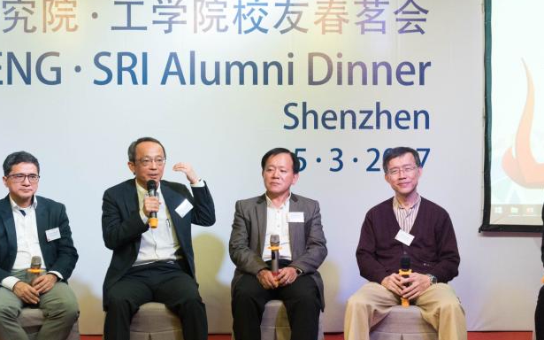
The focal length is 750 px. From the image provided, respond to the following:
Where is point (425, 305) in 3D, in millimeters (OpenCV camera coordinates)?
(749, 661, 3684)

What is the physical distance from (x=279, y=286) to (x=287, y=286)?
0.04 meters

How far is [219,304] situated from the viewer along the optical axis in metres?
5.01

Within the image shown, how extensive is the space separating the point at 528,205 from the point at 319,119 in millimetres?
1497

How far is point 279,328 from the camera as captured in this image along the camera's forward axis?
3798 mm

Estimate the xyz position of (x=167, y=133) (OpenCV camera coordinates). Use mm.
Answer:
(-690, -243, 4973)

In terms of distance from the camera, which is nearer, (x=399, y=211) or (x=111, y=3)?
(x=399, y=211)

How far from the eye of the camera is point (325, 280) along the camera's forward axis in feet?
16.5

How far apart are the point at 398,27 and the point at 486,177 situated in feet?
3.78

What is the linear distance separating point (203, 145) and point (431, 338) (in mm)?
2059

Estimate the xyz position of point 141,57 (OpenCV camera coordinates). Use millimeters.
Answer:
(-858, -738, 4967)

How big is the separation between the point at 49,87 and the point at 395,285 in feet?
8.72

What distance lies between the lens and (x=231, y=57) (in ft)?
16.4

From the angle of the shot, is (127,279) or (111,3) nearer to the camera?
(127,279)

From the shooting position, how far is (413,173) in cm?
393

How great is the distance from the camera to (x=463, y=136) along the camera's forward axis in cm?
503

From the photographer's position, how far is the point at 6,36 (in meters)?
4.96

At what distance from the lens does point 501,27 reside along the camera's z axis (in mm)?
4981

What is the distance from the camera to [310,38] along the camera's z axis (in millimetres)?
5019

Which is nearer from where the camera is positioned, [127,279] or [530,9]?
[127,279]

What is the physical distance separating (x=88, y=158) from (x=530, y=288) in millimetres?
3070
